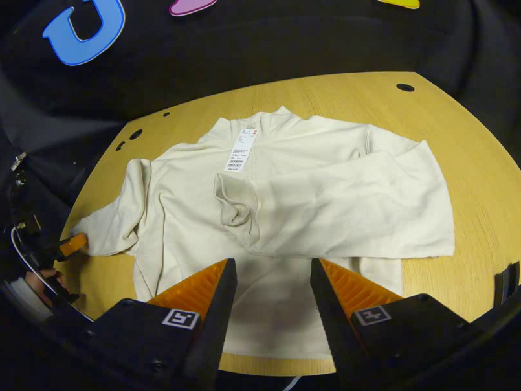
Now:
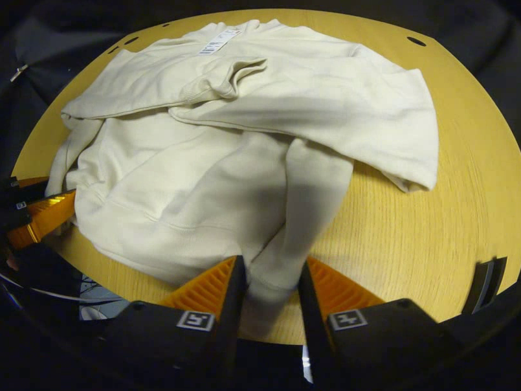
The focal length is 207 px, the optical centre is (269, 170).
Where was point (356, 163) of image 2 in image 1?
[402, 259]
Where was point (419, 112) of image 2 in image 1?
[435, 192]
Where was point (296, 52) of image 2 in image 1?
[321, 154]
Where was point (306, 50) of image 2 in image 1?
[328, 148]
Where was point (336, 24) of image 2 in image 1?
[334, 96]
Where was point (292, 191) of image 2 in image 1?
hidden
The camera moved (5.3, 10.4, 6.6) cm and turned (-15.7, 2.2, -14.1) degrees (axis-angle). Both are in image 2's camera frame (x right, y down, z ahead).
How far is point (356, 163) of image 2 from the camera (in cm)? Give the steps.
Match in image 1: (402, 259)
Lens distortion: too large to triangulate
Estimated depth ≈ 17.7 cm
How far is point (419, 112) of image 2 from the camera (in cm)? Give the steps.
Match in image 1: (435, 192)
Lens distortion: too large to triangulate
Estimated depth ≈ 18.5 cm
